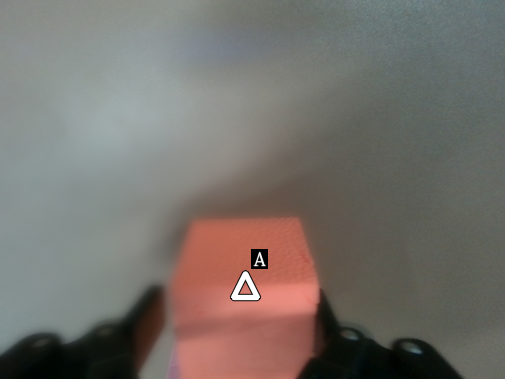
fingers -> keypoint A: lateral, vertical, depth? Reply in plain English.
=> To touch keypoint A, the robot must shift its gripper 0.01 m to the right, 0.03 m up and 0.04 m back.
